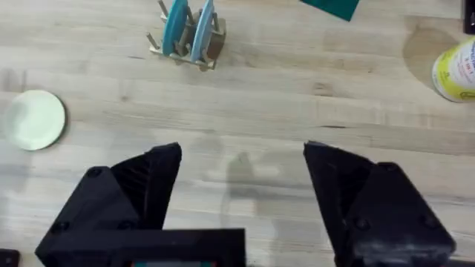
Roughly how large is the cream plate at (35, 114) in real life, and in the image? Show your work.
Physical size ≈ 11.2 cm
Opposite edges: (21, 147), (47, 93)
Size in pixels = √((47 − 21)² + (147 − 93)²) = 60 px
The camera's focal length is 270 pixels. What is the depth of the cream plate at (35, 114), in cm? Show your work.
Depth = focal length × physical size ÷ size in pixels = 270 × 11.2 ÷ 60 = 50.4 cm
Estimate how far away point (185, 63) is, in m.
0.53
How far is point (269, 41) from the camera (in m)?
0.53
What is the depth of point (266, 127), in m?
0.51
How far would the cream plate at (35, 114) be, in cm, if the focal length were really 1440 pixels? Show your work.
Depth = focal length × physical size ÷ size in pixels = 1440 × 11.2 ÷ 60 = 268.8 cm
